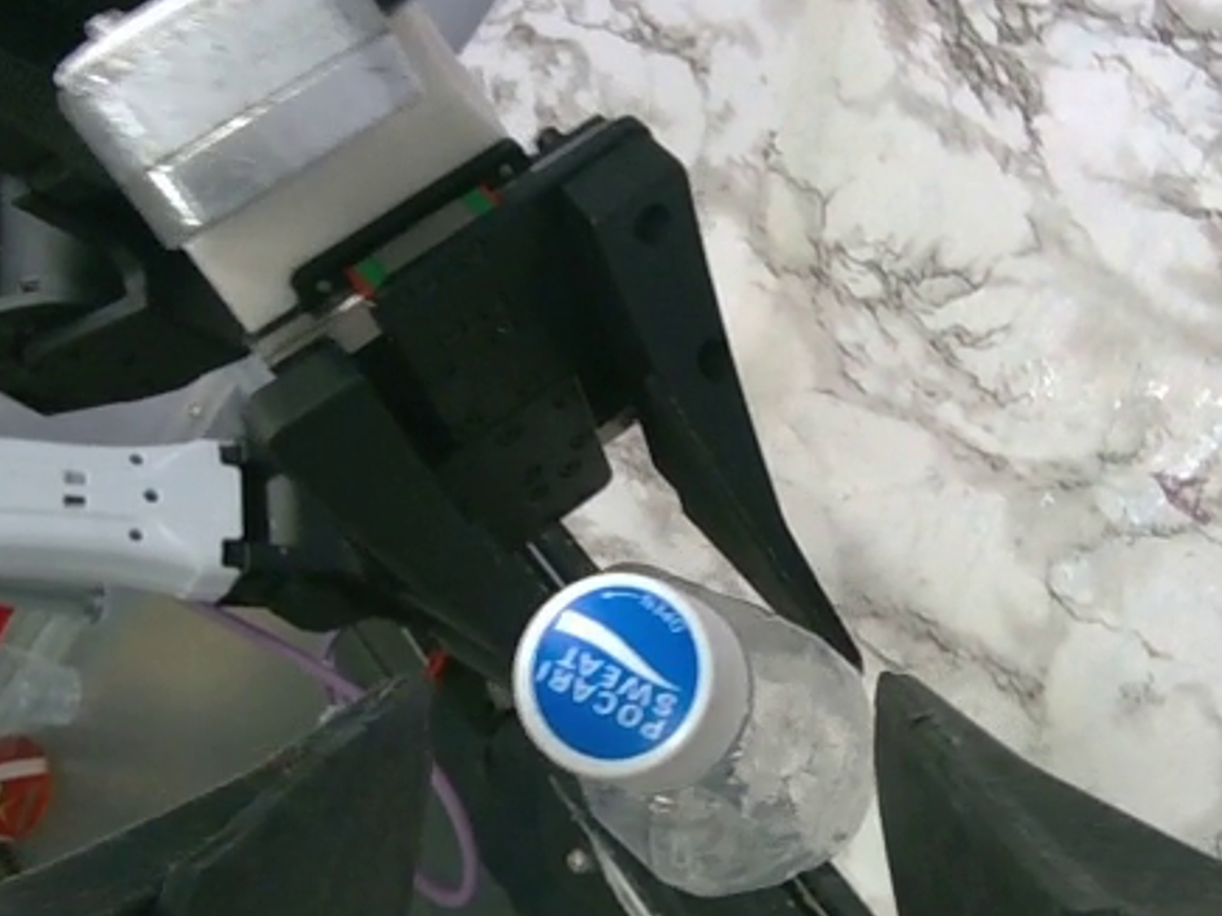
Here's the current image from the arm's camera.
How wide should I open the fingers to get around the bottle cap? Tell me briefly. From the image, the width of the bottle cap is estimated at 3.4 centimetres.
